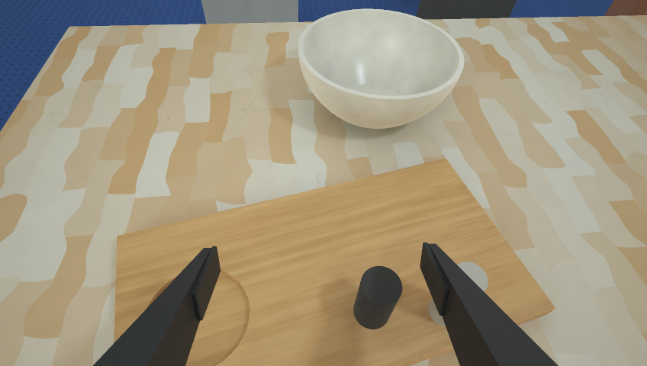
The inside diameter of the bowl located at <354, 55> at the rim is 114 mm.
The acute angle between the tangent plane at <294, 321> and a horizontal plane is 0°.
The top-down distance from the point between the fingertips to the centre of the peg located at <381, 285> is 28 mm.
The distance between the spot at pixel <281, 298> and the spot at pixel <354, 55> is 221 mm.
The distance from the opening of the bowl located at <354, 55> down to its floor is 51 mm.
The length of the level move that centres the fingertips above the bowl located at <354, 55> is 179 mm.
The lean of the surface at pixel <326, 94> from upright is 12°.
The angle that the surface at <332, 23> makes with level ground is 84°.
